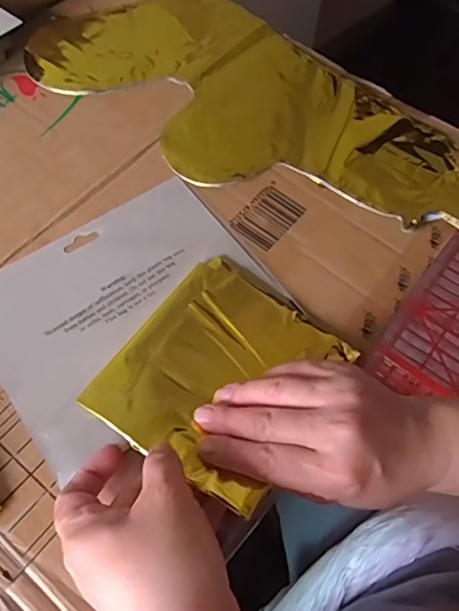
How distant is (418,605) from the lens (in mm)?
423

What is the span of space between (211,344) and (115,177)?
0.576 feet

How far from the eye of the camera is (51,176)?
441 mm

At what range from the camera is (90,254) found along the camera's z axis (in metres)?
0.406

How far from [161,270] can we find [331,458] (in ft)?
0.614

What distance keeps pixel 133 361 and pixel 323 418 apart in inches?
5.21

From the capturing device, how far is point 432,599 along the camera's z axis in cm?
42.7

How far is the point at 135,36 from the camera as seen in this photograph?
515 millimetres

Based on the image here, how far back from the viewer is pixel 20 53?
0.515m

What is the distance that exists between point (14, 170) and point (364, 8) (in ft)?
5.874

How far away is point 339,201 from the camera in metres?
0.444

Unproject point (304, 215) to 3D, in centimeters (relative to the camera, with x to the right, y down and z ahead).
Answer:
(6.2, -7.5, 43.6)

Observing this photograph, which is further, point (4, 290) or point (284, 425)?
point (4, 290)

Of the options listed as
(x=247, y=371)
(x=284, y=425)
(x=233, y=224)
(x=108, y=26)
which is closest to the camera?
(x=284, y=425)

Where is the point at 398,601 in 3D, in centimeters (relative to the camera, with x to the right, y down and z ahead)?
(13.5, 23.4, 43.3)

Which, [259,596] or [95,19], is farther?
[259,596]

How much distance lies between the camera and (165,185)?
1.438 feet

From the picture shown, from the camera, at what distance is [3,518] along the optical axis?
324 millimetres

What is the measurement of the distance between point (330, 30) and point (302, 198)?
1749mm

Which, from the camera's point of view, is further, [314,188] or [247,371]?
[314,188]

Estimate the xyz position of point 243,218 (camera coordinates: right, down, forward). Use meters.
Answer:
(0.011, -0.071, 0.430)

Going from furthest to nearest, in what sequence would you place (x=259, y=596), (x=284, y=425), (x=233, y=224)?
1. (x=259, y=596)
2. (x=233, y=224)
3. (x=284, y=425)

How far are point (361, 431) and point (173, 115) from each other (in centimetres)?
32.6
